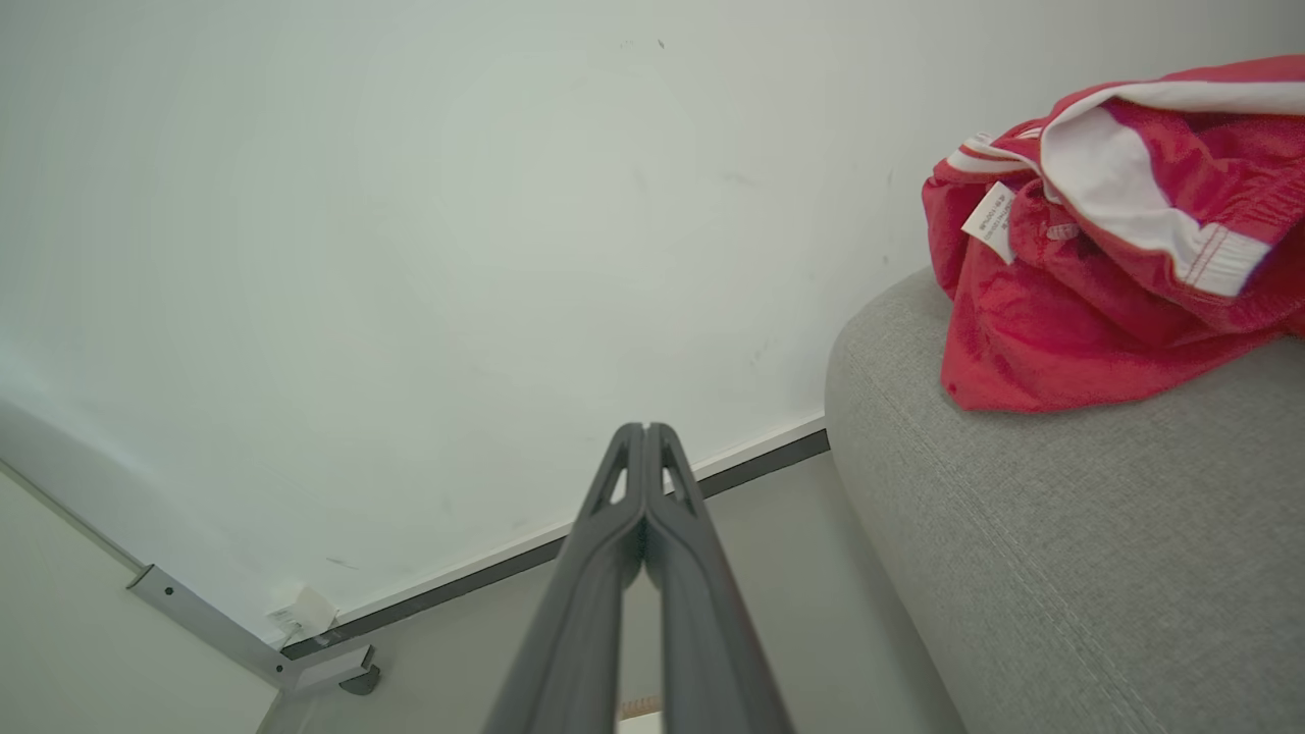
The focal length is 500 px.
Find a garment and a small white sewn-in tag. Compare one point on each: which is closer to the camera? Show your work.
Garment: at (1148, 286), depth ≈ 19.0 cm
Small white sewn-in tag: at (985, 225), depth ≈ 22.8 cm
Comparison: 19.0 < 22.8
Closer: garment
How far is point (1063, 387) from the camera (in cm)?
22.4
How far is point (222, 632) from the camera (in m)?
0.79
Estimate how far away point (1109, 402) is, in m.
0.22
